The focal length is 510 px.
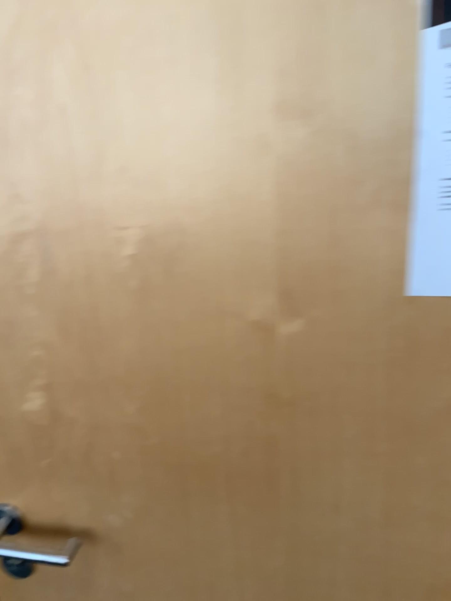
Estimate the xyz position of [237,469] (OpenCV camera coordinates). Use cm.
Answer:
(2, 23, 67)

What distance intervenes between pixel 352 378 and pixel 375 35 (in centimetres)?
36

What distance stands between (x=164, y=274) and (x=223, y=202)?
0.11 m

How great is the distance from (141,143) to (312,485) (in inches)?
18.6

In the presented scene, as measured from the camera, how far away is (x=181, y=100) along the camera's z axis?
0.53 m

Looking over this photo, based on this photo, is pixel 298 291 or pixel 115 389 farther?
pixel 115 389

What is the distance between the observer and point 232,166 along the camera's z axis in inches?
21.3

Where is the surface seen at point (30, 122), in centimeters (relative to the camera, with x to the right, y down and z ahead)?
(-22, -19, 57)

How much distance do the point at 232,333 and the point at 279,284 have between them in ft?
0.28

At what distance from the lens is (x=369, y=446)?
2.04ft

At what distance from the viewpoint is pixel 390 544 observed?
661mm

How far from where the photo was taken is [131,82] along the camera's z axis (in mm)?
535

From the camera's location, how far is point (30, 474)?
2.41 ft

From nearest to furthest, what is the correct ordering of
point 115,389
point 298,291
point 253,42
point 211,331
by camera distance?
point 253,42 → point 298,291 → point 211,331 → point 115,389

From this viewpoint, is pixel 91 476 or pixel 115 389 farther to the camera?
pixel 91 476

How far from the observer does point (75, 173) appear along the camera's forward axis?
0.58m

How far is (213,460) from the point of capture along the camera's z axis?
2.20 ft

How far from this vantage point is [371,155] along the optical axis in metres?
0.51

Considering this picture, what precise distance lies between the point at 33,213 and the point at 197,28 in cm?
28

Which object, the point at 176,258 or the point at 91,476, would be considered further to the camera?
the point at 91,476

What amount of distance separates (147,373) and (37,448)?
0.22 metres

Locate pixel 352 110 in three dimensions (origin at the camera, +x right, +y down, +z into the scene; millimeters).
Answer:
(126, -181, 500)

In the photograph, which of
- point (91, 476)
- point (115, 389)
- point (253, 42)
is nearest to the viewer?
point (253, 42)
